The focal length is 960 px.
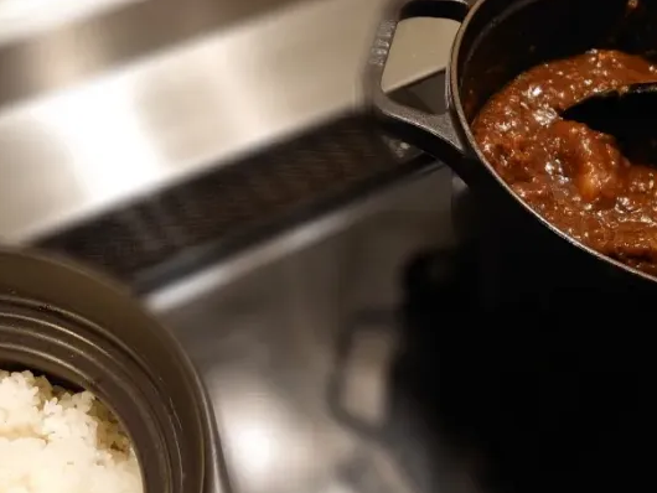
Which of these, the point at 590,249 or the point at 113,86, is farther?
the point at 113,86

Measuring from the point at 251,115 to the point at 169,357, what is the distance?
35 cm

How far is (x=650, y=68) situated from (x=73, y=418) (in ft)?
1.45

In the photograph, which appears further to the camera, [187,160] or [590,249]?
[187,160]

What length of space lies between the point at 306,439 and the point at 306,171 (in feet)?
0.77

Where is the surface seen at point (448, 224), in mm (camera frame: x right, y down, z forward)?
(93, -17, 745)

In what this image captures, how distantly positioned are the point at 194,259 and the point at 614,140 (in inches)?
12.2

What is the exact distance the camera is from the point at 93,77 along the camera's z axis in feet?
2.61

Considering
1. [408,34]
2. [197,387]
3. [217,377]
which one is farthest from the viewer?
[408,34]

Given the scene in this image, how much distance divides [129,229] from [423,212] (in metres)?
0.22

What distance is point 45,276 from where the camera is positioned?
0.53 meters

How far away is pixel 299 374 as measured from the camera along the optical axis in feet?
2.18

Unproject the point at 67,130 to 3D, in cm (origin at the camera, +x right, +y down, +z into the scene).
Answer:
(-20, -9, 77)

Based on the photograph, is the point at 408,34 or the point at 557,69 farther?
the point at 408,34

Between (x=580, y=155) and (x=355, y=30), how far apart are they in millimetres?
325

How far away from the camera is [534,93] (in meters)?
0.65

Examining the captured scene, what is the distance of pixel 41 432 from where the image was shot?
55 cm

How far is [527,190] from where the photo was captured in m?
0.59

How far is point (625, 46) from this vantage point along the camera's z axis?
0.67m

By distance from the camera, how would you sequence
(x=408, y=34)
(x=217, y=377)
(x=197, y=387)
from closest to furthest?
(x=197, y=387)
(x=217, y=377)
(x=408, y=34)

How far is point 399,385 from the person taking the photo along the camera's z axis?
2.17 feet

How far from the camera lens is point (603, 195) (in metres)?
0.58

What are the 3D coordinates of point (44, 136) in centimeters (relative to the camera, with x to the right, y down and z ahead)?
(-22, -9, 77)
